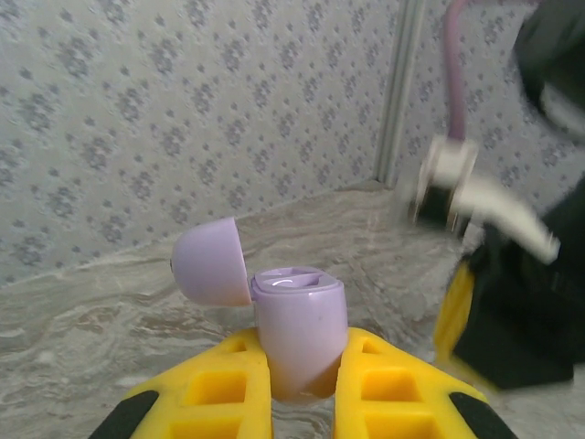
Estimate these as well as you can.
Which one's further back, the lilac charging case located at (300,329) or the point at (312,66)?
point at (312,66)
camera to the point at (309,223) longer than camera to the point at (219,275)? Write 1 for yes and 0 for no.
1
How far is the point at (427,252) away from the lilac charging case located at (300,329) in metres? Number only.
0.611
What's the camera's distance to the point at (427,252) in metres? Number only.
0.637
